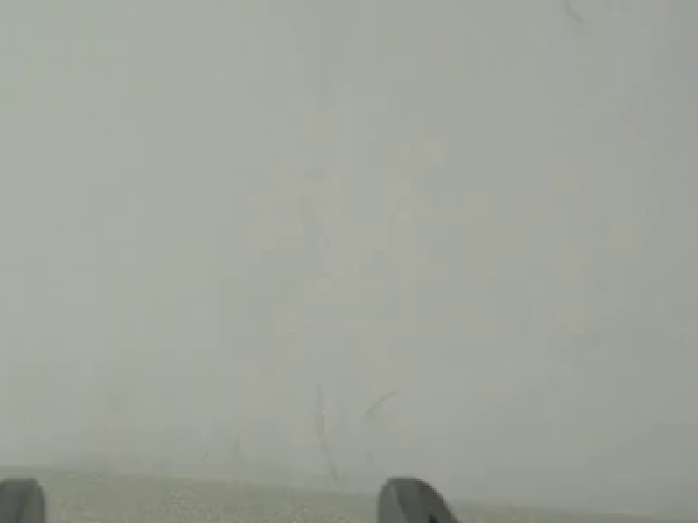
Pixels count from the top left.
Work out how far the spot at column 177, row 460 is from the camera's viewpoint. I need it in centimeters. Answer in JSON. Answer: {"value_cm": 58.5}
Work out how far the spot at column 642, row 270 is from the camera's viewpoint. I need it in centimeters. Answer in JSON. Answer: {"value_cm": 51.8}
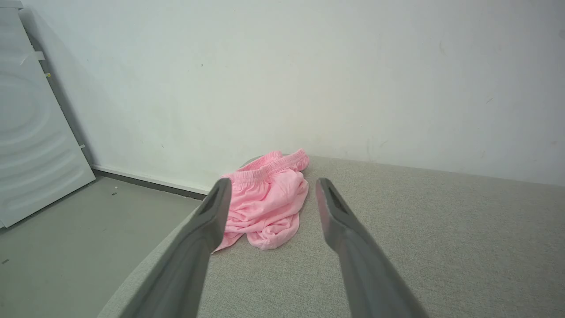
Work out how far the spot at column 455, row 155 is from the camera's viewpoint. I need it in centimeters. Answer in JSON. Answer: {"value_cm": 53.4}
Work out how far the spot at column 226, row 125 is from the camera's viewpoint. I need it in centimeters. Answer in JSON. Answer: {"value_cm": 78.2}
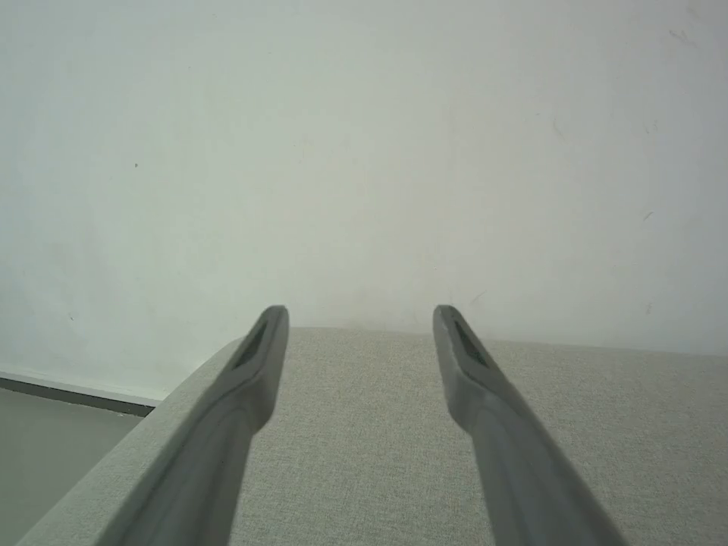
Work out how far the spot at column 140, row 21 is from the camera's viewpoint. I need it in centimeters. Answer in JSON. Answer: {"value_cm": 52.3}
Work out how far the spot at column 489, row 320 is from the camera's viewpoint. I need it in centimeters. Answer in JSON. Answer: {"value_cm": 56.9}
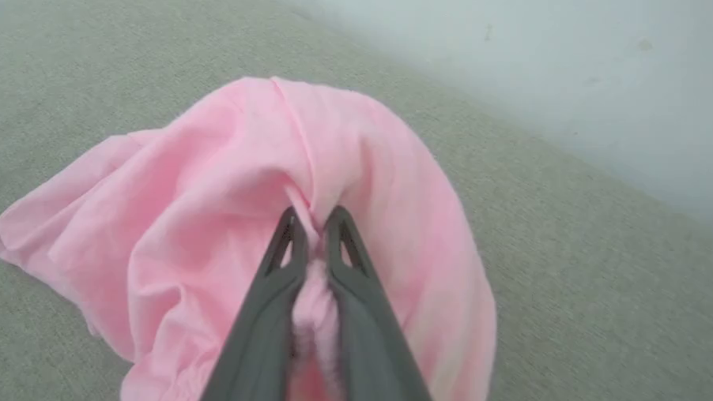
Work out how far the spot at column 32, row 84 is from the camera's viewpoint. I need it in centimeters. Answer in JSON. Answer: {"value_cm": 31.9}
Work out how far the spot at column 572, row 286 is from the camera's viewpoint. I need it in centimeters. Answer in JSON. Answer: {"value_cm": 25.5}
